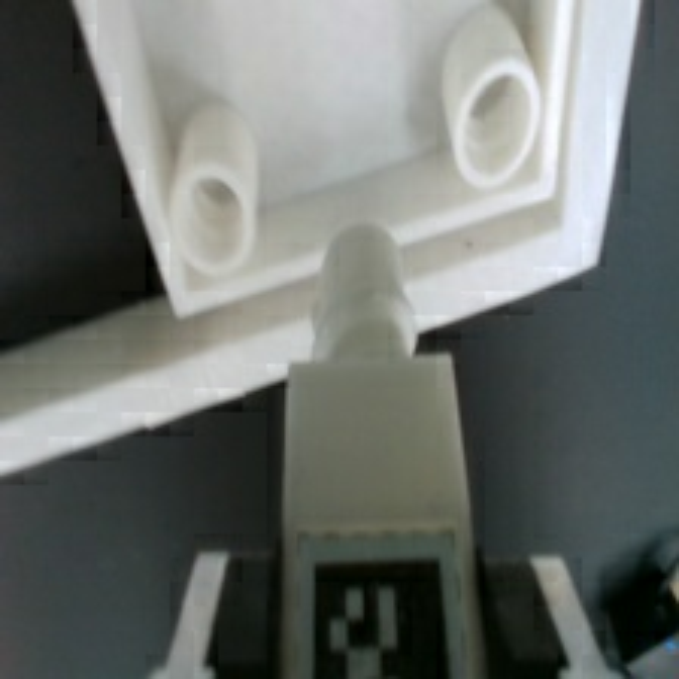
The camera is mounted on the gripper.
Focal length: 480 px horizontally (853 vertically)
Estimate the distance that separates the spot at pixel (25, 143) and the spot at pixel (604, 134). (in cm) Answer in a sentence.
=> The Euclidean distance from the spot at pixel (25, 143) to the spot at pixel (604, 134) measures 24.2 centimeters.
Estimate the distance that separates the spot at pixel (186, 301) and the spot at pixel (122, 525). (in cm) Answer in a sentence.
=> The Euclidean distance from the spot at pixel (186, 301) to the spot at pixel (122, 525) measures 15.6 centimeters.
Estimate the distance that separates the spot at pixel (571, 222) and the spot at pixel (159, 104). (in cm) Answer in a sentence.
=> The Euclidean distance from the spot at pixel (571, 222) to the spot at pixel (159, 104) measures 17.9 centimeters.
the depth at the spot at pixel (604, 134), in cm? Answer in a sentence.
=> The camera is separated from the spot at pixel (604, 134) by 19.3 centimeters.
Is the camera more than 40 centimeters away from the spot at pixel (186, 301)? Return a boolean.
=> false
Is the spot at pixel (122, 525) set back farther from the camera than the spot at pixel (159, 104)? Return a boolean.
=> true
